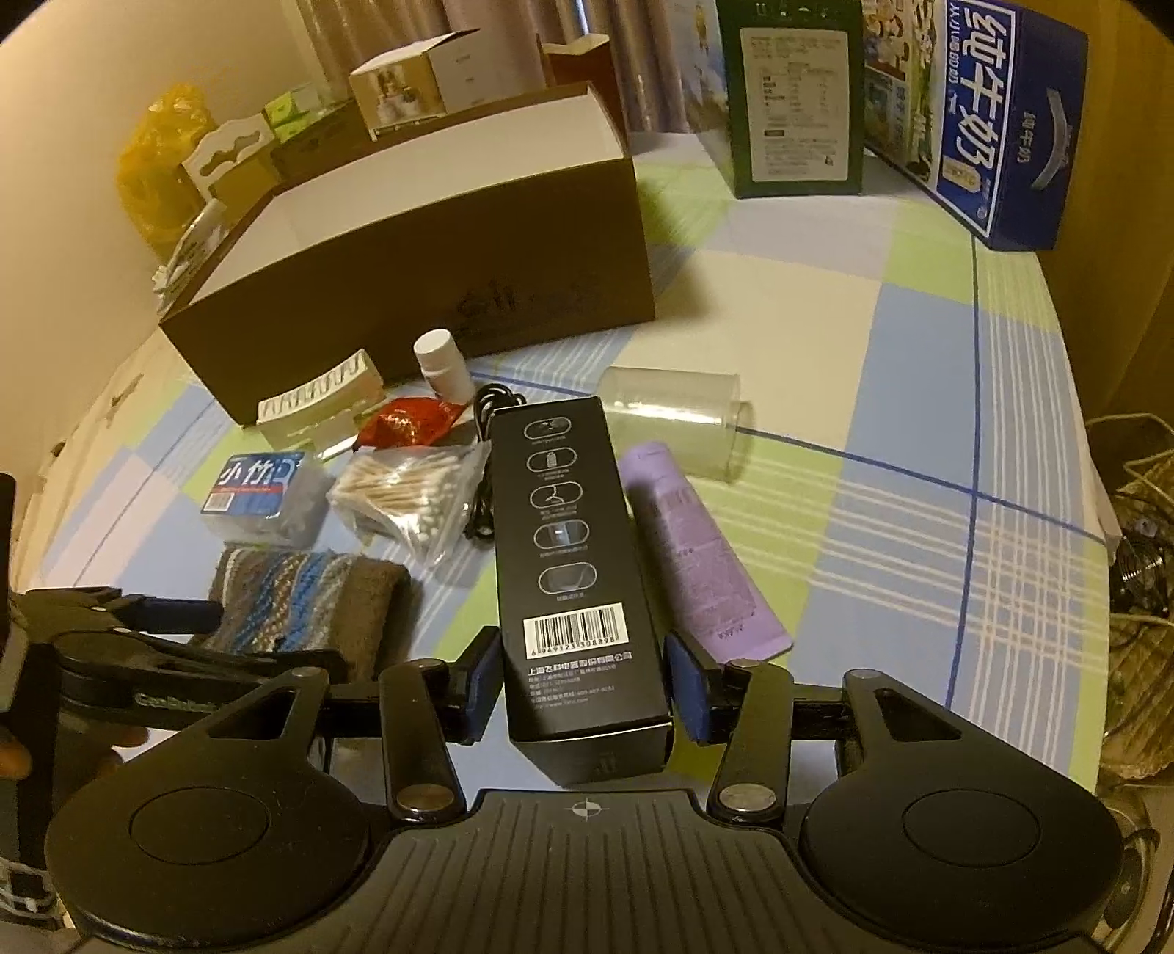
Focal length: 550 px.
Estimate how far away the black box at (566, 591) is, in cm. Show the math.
Actual size ≈ 3.8 cm
Opposite edges: (498, 600), (642, 581)
Size in the image = sqrt((642 - 498)^2 + (600 - 581)^2) = 145 px
Distance = focal length * actual size / size in the image = 550 * 3.8 / 145 = 14.4 cm
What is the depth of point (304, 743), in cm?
6.4
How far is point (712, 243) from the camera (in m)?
0.394
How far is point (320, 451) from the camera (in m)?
0.341
